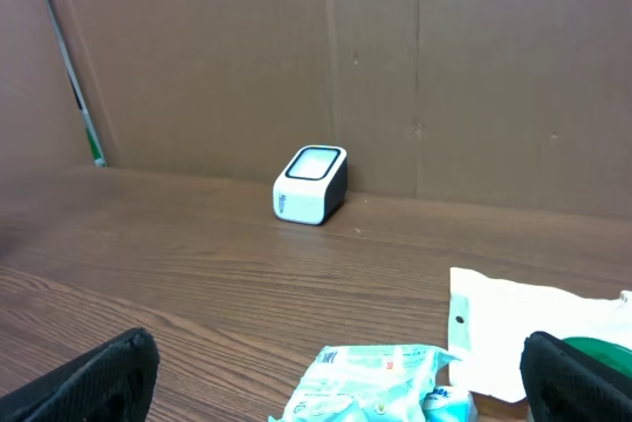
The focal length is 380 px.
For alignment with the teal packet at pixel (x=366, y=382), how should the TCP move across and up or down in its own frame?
right by 1.6 cm; down by 14.5 cm

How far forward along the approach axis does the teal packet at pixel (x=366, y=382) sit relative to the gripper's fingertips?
11.6 cm

